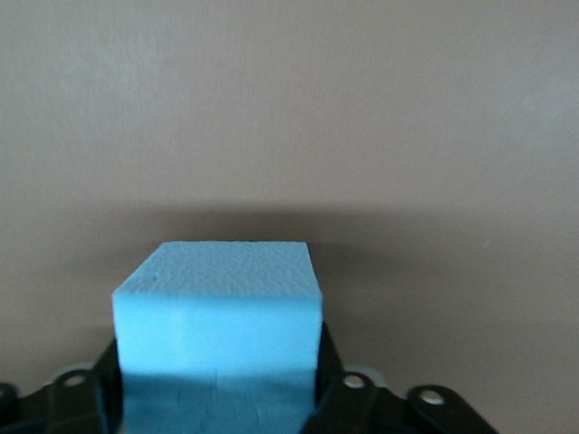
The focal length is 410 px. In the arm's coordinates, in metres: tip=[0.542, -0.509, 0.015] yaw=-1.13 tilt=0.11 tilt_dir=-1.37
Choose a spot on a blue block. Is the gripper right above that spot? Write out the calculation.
Blue block: pixel (219, 318)
Where the gripper would land: (226, 339)
Offset right in the picture: about -0.003 m
Offset up in the picture: about 0.028 m
Picture right, in the arm's axes = (cos(yaw), sin(yaw)) = (cos(-1.13), sin(-1.13)) = (0.427, -0.904)
Picture up, in the arm's axes = (-sin(yaw), cos(yaw)) = (0.904, 0.427)
Move = offset right * picture right + offset up * picture up = -0.003 * (0.427, -0.904) + 0.028 * (0.904, 0.427) = (0.024, 0.015) m
Target = tip + move = (0.542, -0.509) + (0.024, 0.015) = (0.566, -0.494) m
Length of the move = sqrt(0.024^2 + 0.015^2) = 0.028 m
Lined up (within 0.02 m)? 0.028 >= 0.02, so no
